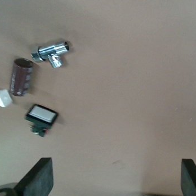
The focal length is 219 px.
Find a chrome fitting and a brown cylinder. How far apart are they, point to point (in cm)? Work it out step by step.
Chrome fitting: pixel (51, 53), depth: about 34.3 cm
Brown cylinder: pixel (21, 77), depth: about 36.1 cm
Gap in the image plane: about 6.8 cm
Depth gap = 36.1 - 34.3 = 1.8 cm
Distance = sqrt(gap in the image plane^2 + depth gap^2) = sqrt(6.8^2 + 1.8^2) = 7.0 cm
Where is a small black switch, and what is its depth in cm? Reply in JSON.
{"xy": [41, 117], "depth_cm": 39.3}
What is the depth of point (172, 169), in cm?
45.9
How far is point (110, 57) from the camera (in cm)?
35.7
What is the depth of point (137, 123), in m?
0.414
